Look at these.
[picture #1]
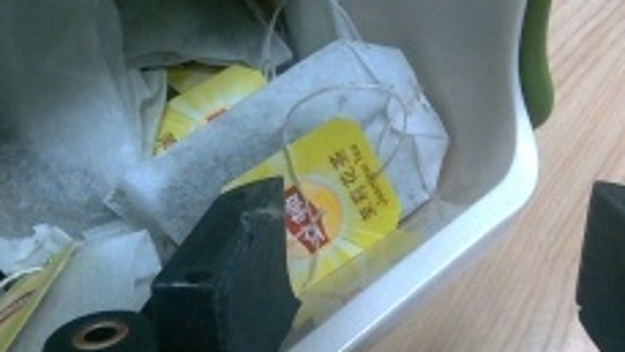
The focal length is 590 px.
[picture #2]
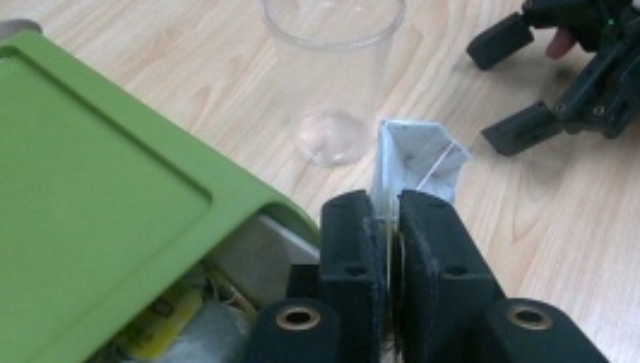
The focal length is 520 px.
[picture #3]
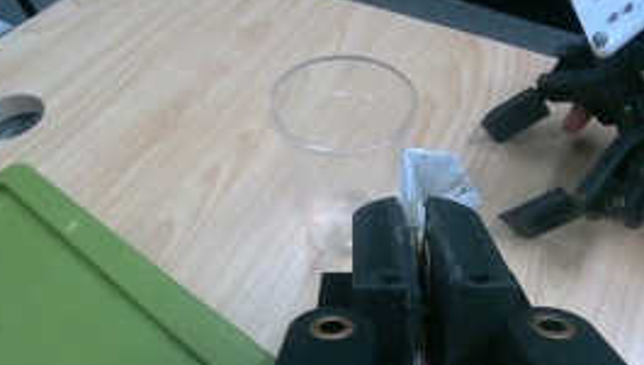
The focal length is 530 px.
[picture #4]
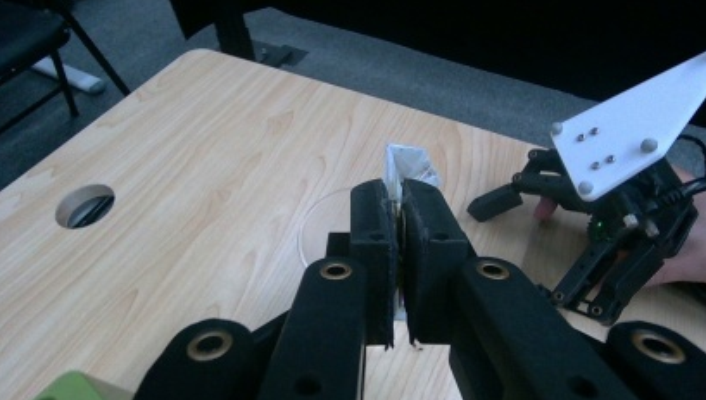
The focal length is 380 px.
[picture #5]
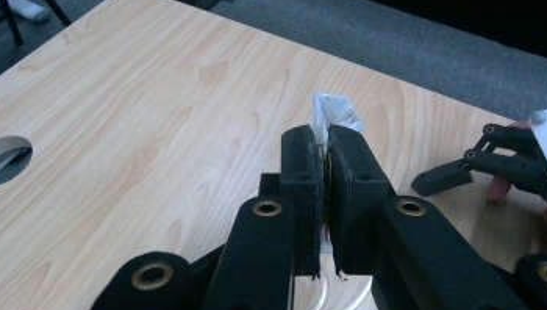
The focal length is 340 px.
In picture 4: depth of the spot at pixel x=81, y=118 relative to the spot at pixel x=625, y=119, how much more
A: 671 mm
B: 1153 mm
B
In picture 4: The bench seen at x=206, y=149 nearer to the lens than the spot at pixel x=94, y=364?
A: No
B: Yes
A
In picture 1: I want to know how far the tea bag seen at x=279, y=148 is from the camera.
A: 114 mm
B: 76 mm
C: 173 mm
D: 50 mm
A
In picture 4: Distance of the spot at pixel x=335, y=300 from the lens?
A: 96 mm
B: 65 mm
B
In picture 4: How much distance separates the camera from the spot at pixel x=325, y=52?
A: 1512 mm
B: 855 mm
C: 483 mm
A
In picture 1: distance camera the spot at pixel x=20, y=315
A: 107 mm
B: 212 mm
A
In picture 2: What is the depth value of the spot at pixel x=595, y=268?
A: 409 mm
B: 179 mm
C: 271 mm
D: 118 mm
C
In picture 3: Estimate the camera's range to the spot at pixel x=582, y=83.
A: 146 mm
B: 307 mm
B
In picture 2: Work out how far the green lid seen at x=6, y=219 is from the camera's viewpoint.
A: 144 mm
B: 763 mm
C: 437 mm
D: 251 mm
A
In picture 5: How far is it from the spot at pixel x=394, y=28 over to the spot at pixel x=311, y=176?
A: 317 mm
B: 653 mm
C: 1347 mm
C
